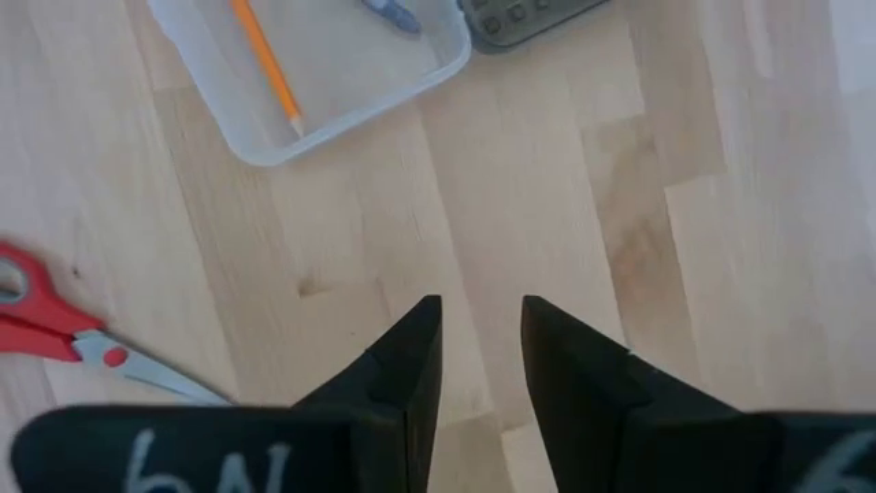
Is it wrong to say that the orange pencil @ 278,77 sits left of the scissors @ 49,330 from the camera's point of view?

yes

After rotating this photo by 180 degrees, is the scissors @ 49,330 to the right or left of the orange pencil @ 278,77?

right

